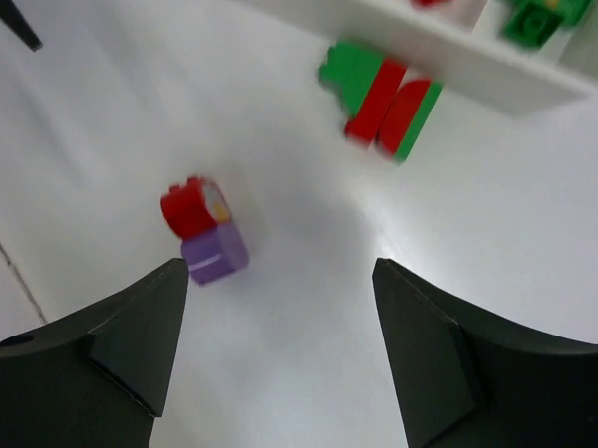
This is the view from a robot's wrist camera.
<question>Someone told to hand over the right one of the green lego located at (534, 22) and the red lego located at (193, 208), as seen in this photo, gives the green lego located at (534, 22). Was that wrong?</question>
<answer>no</answer>
<question>Which image half, left or right, should the arm drop a lid in so it is on the other side from the red lego located at (193, 208)?</question>
<answer>right</answer>
